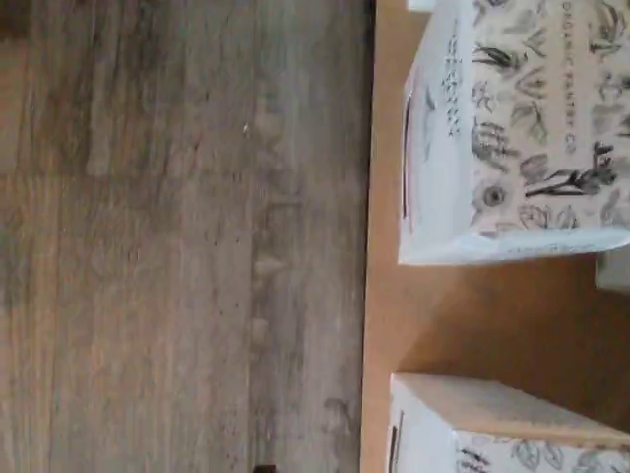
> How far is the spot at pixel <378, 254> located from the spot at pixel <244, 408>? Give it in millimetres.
158 millimetres
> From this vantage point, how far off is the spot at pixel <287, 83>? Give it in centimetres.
46.4 centimetres
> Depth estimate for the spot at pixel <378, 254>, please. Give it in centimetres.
38.5 centimetres
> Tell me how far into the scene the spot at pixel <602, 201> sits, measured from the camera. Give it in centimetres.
19.5 centimetres
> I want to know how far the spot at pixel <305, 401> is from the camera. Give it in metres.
0.444 metres
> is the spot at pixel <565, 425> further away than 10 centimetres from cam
Yes
